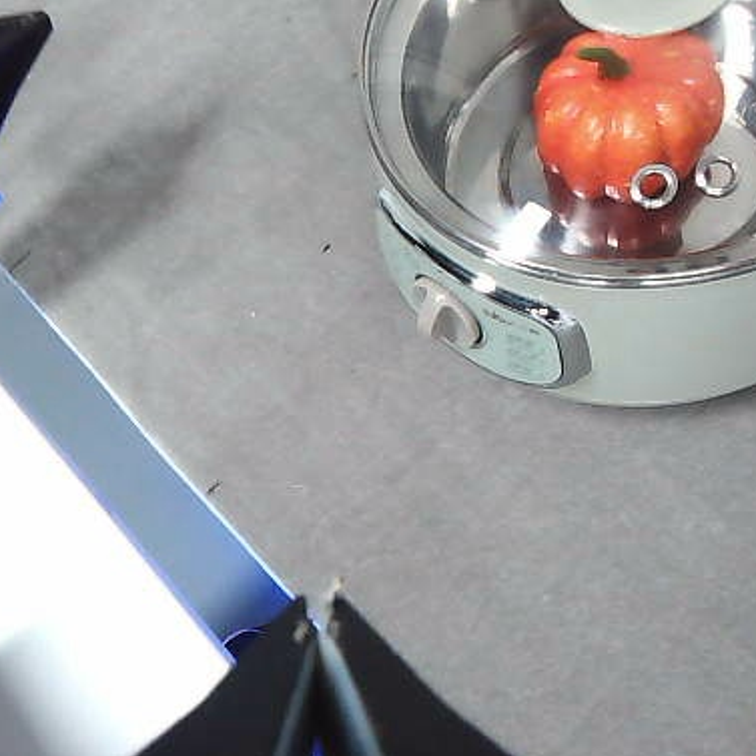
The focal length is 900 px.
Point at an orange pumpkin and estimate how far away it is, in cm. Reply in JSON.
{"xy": [626, 105], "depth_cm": 38.9}
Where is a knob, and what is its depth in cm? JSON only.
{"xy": [448, 321], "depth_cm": 39.3}
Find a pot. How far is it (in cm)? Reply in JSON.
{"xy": [594, 301], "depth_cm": 34.2}
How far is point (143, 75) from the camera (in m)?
0.615
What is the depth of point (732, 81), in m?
0.451
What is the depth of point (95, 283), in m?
0.567
